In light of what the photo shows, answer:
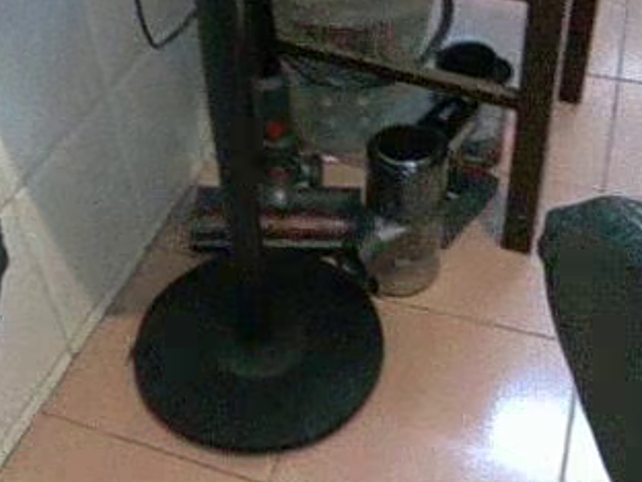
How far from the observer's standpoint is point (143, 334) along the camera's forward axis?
968 millimetres

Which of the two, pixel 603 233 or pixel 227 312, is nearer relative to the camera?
pixel 603 233

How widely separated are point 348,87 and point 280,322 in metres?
0.313

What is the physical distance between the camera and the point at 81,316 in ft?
3.127

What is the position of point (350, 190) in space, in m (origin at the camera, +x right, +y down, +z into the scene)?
(0.037, -0.066, 1.082)

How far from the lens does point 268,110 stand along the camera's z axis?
1.014 m

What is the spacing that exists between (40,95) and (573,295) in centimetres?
77.2

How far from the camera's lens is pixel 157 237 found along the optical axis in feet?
3.561

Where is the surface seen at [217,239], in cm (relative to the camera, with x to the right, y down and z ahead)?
(-13.3, -0.2, 106.0)

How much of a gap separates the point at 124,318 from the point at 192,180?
0.229 m

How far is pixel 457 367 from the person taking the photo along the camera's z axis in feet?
3.096

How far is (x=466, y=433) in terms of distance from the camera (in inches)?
35.15

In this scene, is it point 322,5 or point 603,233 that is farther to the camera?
point 322,5

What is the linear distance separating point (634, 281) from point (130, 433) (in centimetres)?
87.8

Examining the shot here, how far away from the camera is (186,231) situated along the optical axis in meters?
1.101

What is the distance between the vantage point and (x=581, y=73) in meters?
1.210

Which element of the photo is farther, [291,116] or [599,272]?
[291,116]

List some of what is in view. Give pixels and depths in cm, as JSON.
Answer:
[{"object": "steel flask", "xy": [406, 211], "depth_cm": 93.8}]
